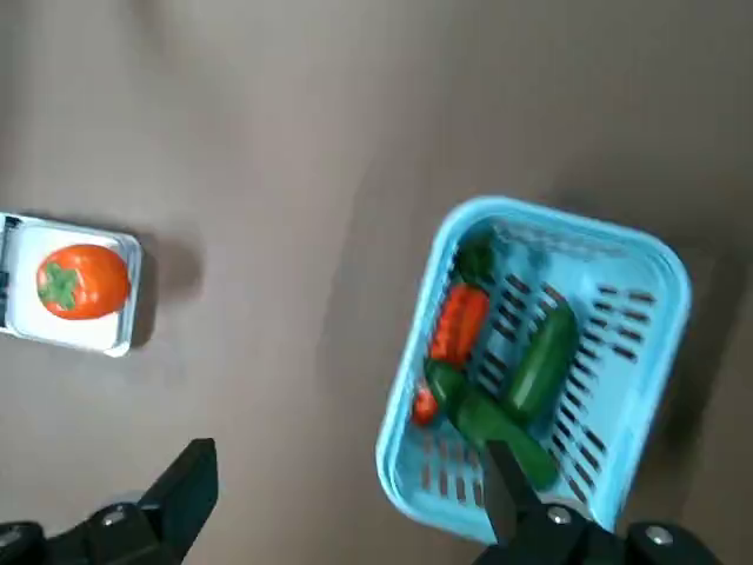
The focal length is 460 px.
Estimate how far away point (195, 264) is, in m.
0.55
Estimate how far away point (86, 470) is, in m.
0.59
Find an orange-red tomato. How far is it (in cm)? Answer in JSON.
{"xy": [82, 279], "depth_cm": 46.4}
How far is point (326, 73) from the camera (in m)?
0.52
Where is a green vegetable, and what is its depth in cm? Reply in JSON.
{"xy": [542, 370], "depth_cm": 47.2}
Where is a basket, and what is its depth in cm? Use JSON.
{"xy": [624, 281], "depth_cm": 42.6}
